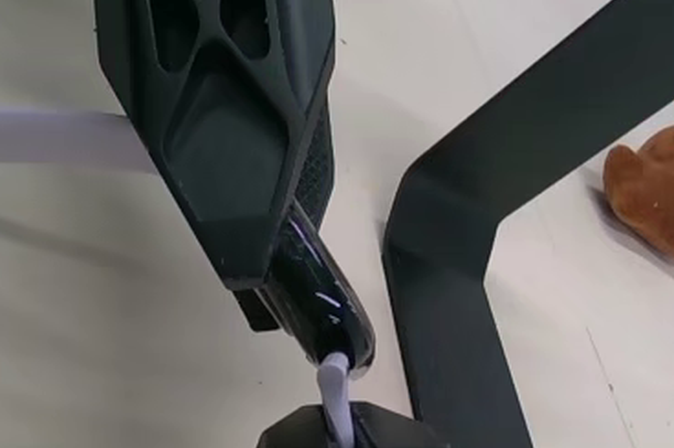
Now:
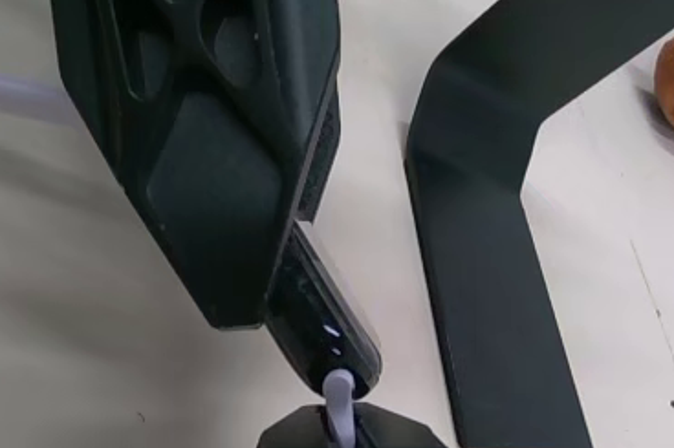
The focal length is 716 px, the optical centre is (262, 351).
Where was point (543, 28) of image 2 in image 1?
[495, 147]
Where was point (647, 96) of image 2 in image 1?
[598, 194]
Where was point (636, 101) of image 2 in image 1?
[588, 199]
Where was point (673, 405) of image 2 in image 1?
out of view
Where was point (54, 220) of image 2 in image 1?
[94, 304]
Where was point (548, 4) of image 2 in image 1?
[498, 129]
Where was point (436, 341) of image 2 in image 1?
[411, 409]
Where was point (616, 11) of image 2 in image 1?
[554, 136]
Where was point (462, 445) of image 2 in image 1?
out of view
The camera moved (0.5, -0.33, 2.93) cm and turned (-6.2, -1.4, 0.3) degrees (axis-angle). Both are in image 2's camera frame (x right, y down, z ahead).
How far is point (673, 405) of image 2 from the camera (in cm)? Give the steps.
In image 1: out of view, so can't triangulate
Estimated depth ≈ 26.2 cm
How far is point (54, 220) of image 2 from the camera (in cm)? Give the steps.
In image 1: (94, 304)
Lens distortion: small
Corrected for the turn = (94, 304) rotated by (6.2, 1.4, -0.3) degrees = (110, 227)
Shift in x = 110 - 54 = 56 px
Pixels from centre = 110 - 262 = -152 px
Depth = (focal length · move right - pixels from centre · move ahead) / shift = (716 · 0.5 - (-152) · 2.93) / 56 = (358 - (-445.36)) / 56 = 803.36 / 56 = 14.3 cm
